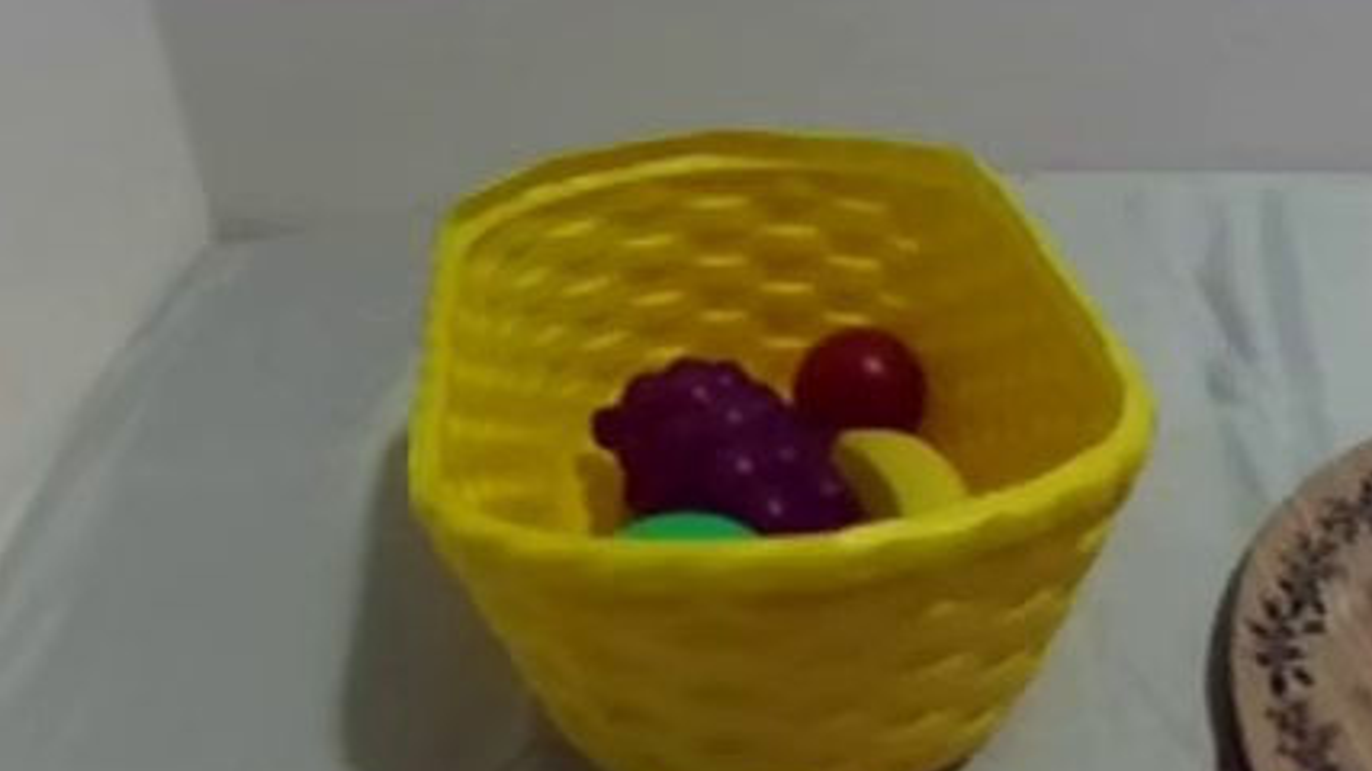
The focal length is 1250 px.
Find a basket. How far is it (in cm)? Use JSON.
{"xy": [775, 660], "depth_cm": 29.6}
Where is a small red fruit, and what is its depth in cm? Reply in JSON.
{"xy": [862, 374], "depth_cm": 44.9}
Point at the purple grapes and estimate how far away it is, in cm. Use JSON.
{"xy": [714, 444], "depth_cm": 38.1}
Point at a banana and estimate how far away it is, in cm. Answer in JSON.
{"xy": [904, 473], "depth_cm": 41.0}
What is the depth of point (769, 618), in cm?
28.3
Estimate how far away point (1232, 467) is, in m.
0.445
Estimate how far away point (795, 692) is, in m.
0.307
